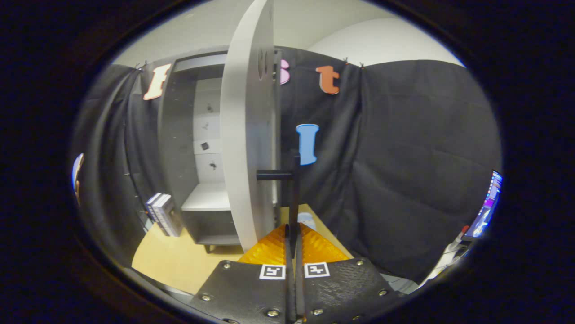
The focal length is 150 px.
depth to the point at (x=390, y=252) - 28.3in
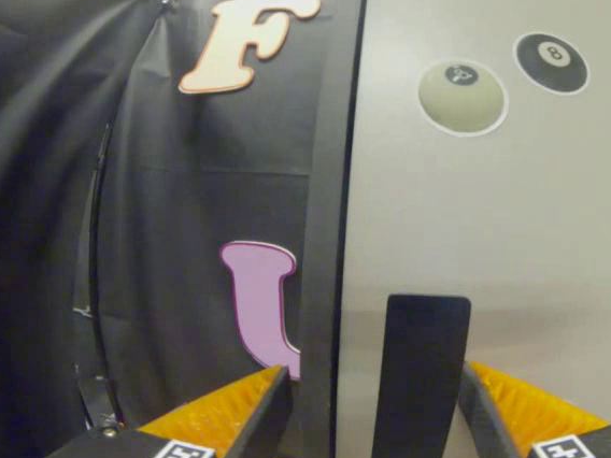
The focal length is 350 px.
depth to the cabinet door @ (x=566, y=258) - 5.5in
